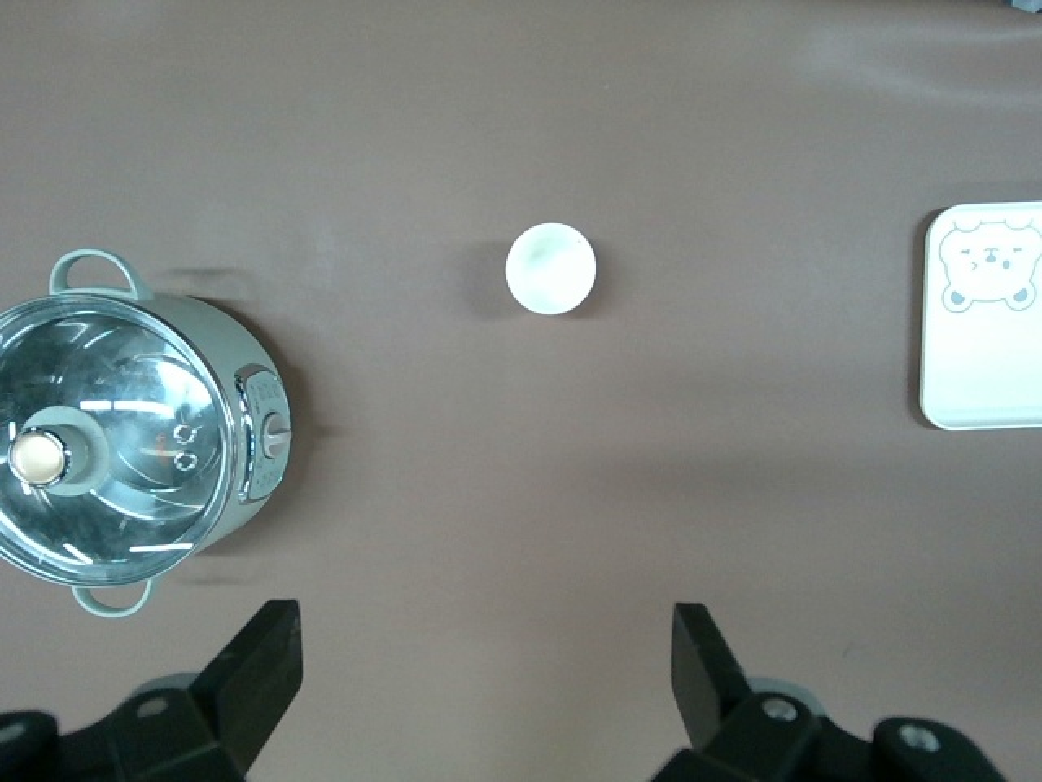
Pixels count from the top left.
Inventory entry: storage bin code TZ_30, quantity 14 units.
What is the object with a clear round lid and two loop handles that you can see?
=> It is a pale electric cooking pot with a control dial on its side.
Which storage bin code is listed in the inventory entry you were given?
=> The listed storage bin code is TZ_30.
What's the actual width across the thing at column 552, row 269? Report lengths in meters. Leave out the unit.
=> 0.080
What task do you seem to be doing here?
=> Possibly cooking or food preparation.
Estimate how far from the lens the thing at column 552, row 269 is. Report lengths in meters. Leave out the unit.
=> 0.576
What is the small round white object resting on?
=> It is resting on a plain, brownish-grey surface.
